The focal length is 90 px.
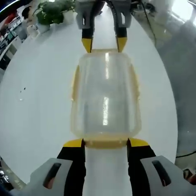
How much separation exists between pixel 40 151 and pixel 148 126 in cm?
34.3

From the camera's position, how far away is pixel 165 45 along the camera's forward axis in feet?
0.90

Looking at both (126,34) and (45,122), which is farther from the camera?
(45,122)

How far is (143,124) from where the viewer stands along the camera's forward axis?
7.80 inches

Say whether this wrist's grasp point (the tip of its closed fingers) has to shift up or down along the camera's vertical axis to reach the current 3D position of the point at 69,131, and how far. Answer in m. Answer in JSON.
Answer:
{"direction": "down", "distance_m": 0.037}

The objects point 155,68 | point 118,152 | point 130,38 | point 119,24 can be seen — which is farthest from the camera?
point 130,38

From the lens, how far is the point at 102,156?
182 mm

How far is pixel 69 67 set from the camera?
0.28 m

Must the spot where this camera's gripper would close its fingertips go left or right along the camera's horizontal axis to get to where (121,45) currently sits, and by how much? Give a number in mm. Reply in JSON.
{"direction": "right", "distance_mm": 42}

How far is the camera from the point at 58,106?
0.24 m

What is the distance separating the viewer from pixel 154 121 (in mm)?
196

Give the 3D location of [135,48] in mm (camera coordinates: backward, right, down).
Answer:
(-287, 148, -203)

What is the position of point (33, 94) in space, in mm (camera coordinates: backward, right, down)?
(-265, -248, -15)

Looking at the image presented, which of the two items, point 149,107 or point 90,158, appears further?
point 149,107

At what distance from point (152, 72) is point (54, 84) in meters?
0.33

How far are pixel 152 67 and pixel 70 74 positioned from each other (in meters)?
0.29

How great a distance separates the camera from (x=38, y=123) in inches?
8.93

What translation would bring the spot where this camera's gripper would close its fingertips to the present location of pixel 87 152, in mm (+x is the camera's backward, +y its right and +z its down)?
(-65, -38, 88)

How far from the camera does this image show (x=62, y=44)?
339 mm

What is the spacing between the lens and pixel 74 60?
0.948 ft

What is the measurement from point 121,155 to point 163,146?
0.13 m

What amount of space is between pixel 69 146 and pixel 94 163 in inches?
5.96

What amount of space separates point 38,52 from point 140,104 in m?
0.56

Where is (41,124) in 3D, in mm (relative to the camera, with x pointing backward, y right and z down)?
(-225, -185, 84)

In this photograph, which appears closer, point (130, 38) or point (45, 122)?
point (45, 122)

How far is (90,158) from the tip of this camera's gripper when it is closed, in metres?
0.12

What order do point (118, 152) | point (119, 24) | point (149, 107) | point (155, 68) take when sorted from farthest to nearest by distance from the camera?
1. point (155, 68)
2. point (149, 107)
3. point (118, 152)
4. point (119, 24)
